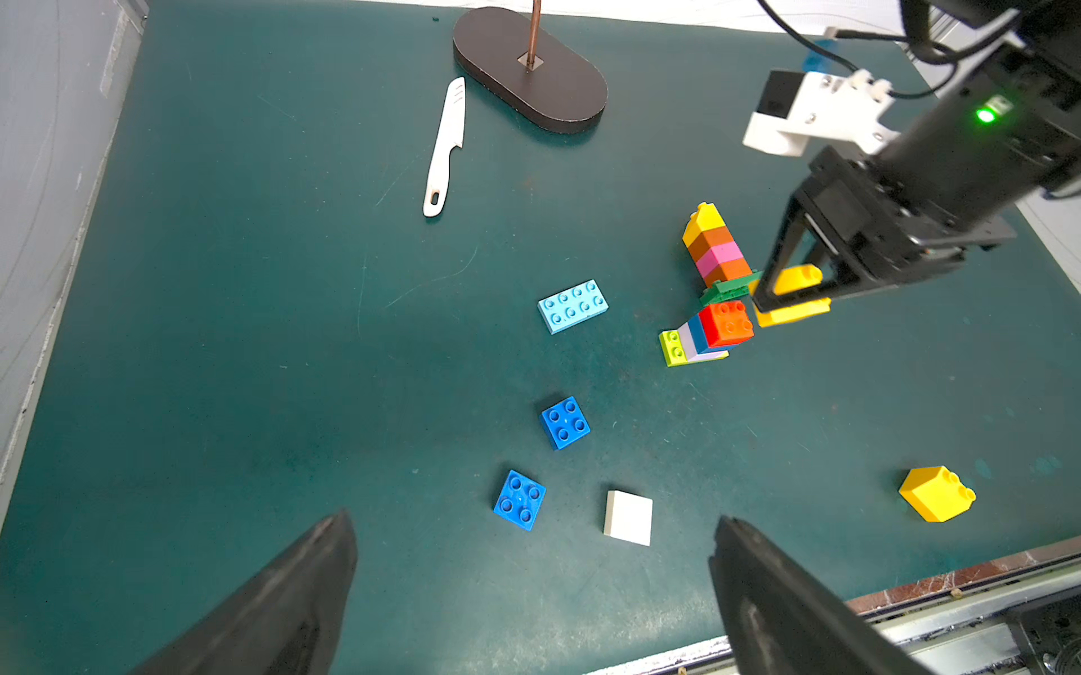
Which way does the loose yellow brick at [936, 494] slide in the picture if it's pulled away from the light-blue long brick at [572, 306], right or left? right
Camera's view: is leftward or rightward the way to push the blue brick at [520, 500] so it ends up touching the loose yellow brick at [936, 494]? rightward
